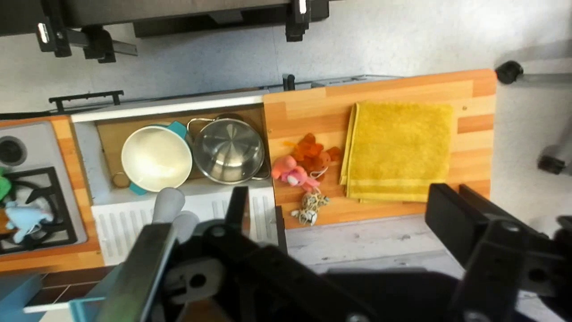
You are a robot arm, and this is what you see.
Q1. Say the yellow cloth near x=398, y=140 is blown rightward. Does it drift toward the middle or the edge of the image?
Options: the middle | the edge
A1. the edge

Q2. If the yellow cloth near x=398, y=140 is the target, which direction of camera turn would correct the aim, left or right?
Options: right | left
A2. right

